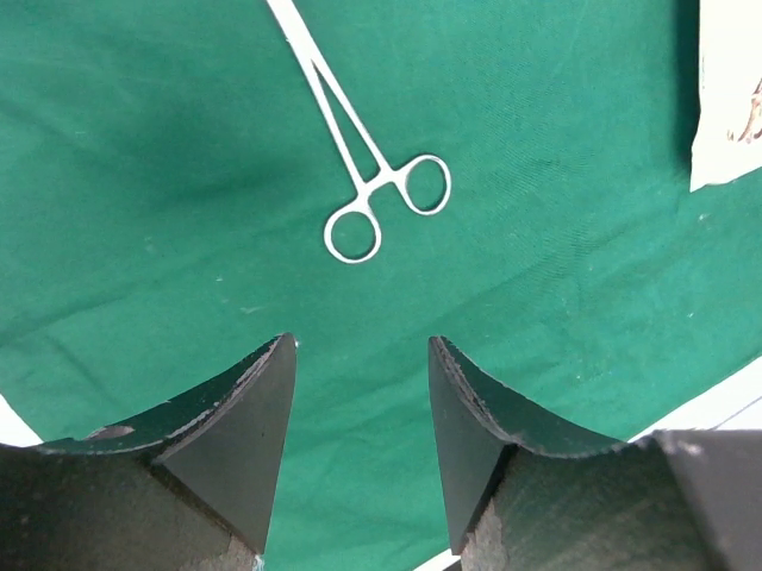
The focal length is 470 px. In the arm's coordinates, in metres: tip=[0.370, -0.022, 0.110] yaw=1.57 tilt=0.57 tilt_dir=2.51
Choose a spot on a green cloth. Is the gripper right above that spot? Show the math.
Green cloth: at (173, 175)
Going straight down, the gripper lands at: (304, 250)
Gap right in the picture ≈ -0.054 m
Gap up in the picture ≈ 0.040 m
Picture right, in the arm's axes = (cos(yaw), sin(yaw)) = (cos(1.57), sin(1.57)) = (0.001, 1.000)
Picture up, in the arm's axes = (-sin(yaw), cos(yaw)) = (-1.000, 0.001)
Move = gap right × picture right + gap up × picture up = -0.054 × (0.001, 1.000) + 0.040 × (-1.000, 0.001) = (-0.040, -0.054) m
Target = tip + move = (0.370, -0.022) + (-0.040, -0.054) = (0.330, -0.076) m
Distance to move = √((-0.040)² + (-0.054)²) = 0.067 m
Lined up (within 0.02 m)? 0.067 ≥ 0.02, so no
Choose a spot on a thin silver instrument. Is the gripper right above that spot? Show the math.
Thin silver instrument: at (313, 64)
Going straight down, the gripper lands at: (304, 250)
Gap right in the picture ≈ 0.008 m
Gap up in the picture ≈ 0.082 m
Picture right, in the arm's axes = (cos(yaw), sin(yaw)) = (cos(1.57), sin(1.57)) = (0.001, 1.000)
Picture up, in the arm's axes = (-sin(yaw), cos(yaw)) = (-1.000, 0.001)
Move = gap right × picture right + gap up × picture up = 0.008 × (0.001, 1.000) + 0.082 × (-1.000, 0.001) = (-0.082, 0.008) m
Target = tip + move = (0.370, -0.022) + (-0.082, 0.008) = (0.288, -0.014) m
Distance to move = √((-0.082)² + 0.008²) = 0.082 m
Lined up (within 0.02 m)? 0.082 ≥ 0.02, so no
